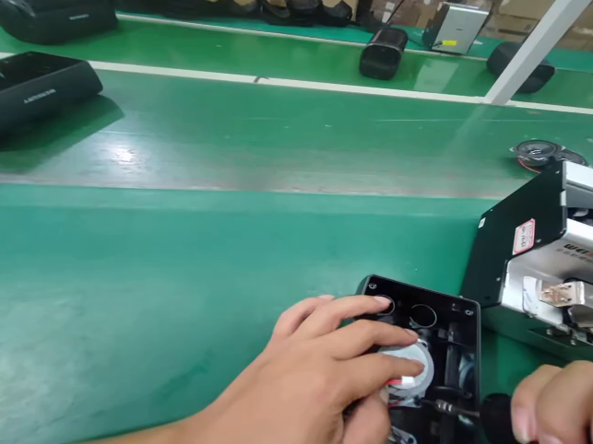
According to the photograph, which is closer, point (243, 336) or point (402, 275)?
point (243, 336)

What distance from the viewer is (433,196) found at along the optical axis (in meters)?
0.393

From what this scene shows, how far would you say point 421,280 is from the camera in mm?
309

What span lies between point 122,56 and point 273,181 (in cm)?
78.7

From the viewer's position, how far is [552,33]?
1.480ft

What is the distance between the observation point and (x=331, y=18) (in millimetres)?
882

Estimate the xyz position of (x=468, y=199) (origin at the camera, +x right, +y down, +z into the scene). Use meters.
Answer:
(0.249, -0.042, 0.391)

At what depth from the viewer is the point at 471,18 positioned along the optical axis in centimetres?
73.4

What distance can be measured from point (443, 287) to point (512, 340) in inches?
3.34

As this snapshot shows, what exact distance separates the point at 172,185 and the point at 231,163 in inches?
3.50

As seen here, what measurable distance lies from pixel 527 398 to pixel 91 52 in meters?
1.092

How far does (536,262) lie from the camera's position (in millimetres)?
238

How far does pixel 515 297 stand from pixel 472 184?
0.272m

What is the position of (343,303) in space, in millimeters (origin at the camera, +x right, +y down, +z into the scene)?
(34, 76, 207)

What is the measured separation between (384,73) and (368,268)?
25.72 inches

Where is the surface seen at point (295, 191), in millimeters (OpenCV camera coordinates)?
(1, -55, 392)

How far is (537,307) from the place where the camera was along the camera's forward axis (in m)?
0.214

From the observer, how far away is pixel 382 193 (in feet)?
1.297

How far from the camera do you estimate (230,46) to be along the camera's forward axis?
2.934ft
